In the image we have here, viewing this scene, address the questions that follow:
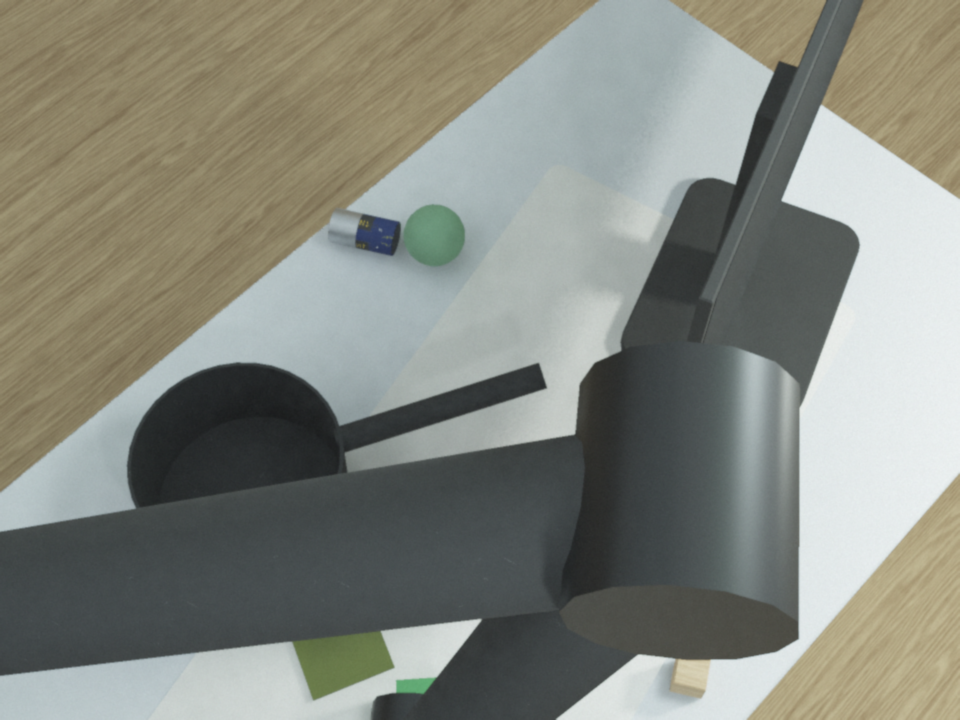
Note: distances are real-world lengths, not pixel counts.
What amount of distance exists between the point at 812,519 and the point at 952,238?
0.327 metres

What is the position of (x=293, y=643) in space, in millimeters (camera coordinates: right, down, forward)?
(-150, 228, 1081)

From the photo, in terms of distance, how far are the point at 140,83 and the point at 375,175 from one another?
423 millimetres

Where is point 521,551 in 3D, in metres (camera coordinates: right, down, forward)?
(0.013, 0.060, 0.423)

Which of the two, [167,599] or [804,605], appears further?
[804,605]

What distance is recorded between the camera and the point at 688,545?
0.387 metres

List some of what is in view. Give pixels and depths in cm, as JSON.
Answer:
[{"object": "monitor", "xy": [793, 248], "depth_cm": 124.9}, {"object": "ball", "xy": [434, 235], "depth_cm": 120.7}]

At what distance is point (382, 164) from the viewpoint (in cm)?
208.0

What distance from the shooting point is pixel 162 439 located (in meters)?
1.116

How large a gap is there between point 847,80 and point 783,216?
0.993 metres

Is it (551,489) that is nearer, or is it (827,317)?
(551,489)

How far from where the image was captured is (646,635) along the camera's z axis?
42.5 cm

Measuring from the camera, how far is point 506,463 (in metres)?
0.437

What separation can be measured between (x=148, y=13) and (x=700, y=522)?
6.659 feet

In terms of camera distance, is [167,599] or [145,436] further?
[145,436]

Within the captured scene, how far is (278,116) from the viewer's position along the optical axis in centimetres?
212.3

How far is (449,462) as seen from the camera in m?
0.451

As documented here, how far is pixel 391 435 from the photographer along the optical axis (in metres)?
1.069
